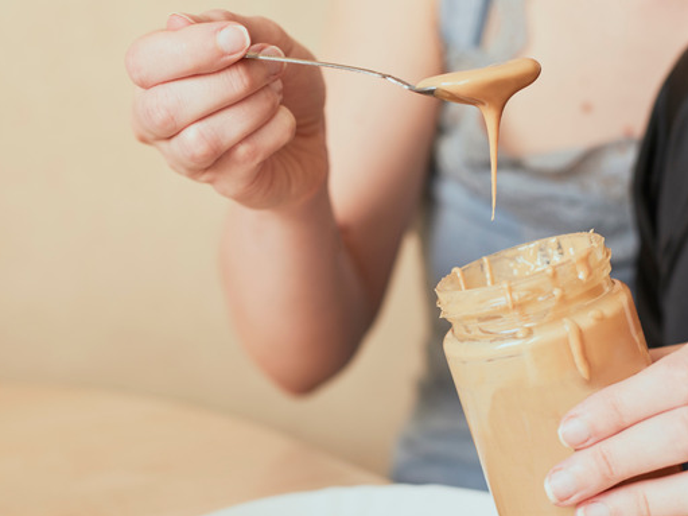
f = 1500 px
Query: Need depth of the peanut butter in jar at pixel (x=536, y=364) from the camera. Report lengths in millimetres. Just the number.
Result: 536
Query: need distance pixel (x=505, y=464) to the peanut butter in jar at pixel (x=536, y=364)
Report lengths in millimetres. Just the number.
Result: 44
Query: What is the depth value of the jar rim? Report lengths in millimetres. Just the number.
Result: 561
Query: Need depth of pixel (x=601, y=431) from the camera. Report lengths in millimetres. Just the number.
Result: 519
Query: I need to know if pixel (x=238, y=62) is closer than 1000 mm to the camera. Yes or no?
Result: yes
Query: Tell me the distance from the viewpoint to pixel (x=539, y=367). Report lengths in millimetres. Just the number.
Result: 536
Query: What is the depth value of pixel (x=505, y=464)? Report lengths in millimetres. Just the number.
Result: 558
